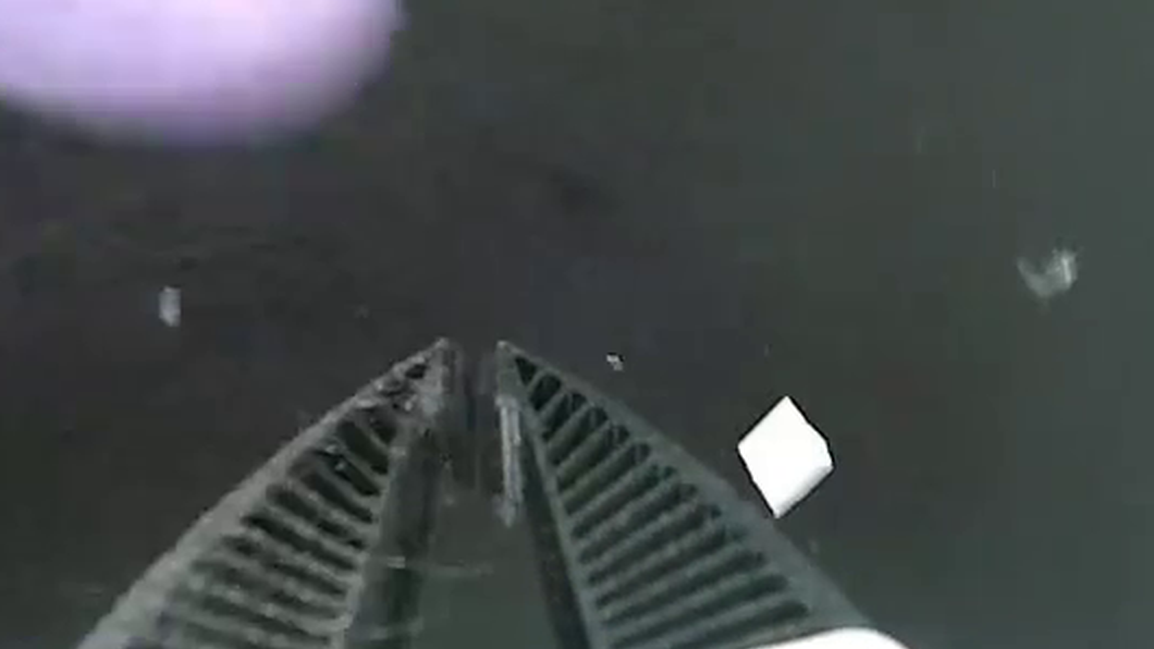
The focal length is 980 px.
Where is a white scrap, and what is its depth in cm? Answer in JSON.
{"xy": [782, 456], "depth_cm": 28.5}
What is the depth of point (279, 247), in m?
0.256
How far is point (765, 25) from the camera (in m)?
0.303
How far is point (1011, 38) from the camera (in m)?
0.330
